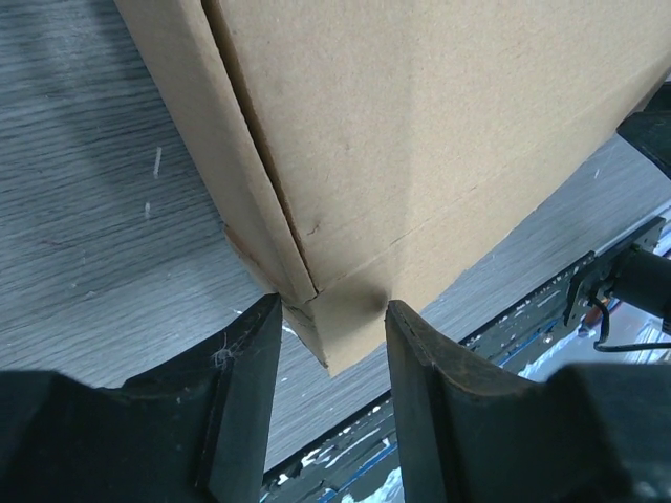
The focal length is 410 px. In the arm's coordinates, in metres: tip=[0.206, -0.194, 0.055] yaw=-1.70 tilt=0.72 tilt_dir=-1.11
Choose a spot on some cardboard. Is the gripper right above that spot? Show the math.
Cardboard: pixel (371, 141)
Spot straight below the gripper: (329, 300)
Offset right in the picture ≈ -0.001 m
Offset up in the picture ≈ 0.061 m
Picture right, in the arm's axes = (cos(yaw), sin(yaw)) = (cos(-1.70), sin(-1.70)) = (-0.129, -0.992)
Picture up, in the arm's axes = (-sin(yaw), cos(yaw)) = (0.992, -0.129)
Move = offset right × picture right + offset up × picture up = -0.001 × (-0.129, -0.992) + 0.061 × (0.992, -0.129) = (0.061, -0.007) m
Goal = tip + move = (0.206, -0.194) + (0.061, -0.007) = (0.267, -0.201) m
Distance to move = √(0.061² + (-0.007)²) = 0.061 m
Lined up (within 0.02 m)? 0.061 ≥ 0.02, so no
